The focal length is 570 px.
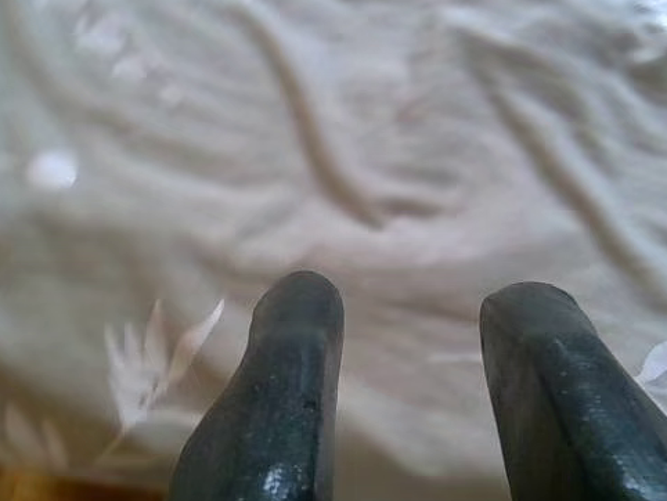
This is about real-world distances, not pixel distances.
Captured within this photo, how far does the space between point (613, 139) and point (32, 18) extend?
0.287 meters

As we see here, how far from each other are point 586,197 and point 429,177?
78 millimetres

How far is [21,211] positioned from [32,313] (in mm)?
45

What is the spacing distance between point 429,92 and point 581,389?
235mm

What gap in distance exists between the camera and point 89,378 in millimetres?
248

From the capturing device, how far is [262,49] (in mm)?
281

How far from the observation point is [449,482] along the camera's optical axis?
23.9 centimetres

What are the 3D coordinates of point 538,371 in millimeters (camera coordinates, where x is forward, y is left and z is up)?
(70, -26, -16)

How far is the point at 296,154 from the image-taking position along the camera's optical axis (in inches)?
10.51

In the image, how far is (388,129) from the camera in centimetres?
27.2

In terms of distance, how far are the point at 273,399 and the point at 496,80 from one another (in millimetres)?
256

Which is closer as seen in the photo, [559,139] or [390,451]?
[390,451]

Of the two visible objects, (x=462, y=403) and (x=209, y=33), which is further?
(x=209, y=33)

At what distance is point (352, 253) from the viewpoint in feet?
0.838

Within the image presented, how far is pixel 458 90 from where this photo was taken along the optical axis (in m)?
0.278

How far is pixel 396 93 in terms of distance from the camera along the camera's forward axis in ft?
0.908

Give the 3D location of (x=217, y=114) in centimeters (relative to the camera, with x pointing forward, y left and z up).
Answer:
(27.0, 5.4, 6.4)

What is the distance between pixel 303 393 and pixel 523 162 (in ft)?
0.776

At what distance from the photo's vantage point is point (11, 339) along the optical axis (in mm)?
249

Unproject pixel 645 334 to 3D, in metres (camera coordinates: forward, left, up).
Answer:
(0.252, -0.146, -0.039)

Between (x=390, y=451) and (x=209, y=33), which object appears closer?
(x=390, y=451)
